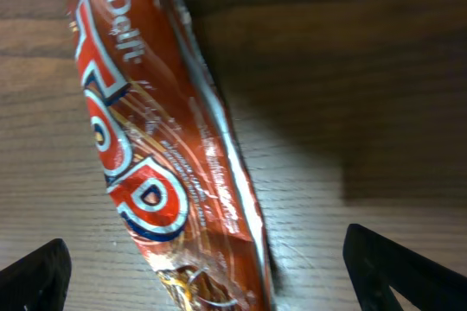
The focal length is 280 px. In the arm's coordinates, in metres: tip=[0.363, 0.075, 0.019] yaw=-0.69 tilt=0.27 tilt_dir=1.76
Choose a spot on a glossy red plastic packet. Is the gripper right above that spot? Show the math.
Glossy red plastic packet: pixel (180, 193)
Spot straight below the gripper: (203, 239)
Offset right in the picture ≈ -0.009 m
Offset up in the picture ≈ 0.019 m
Picture right, in the arm's axes = (cos(yaw), sin(yaw)) = (cos(-0.69), sin(-0.69)) = (0.771, -0.637)
Picture up, in the arm's axes = (-sin(yaw), cos(yaw)) = (0.637, 0.771)
Move = offset right × picture right + offset up × picture up = -0.009 × (0.771, -0.637) + 0.019 × (0.637, 0.771) = (0.005, 0.020) m
Goal = tip + move = (0.363, 0.075) + (0.005, 0.020) = (0.368, 0.095) m
Distance to move = √(0.005² + 0.020²) = 0.021 m
Lined up (within 0.02 m)? 0.021 ≥ 0.02, so no
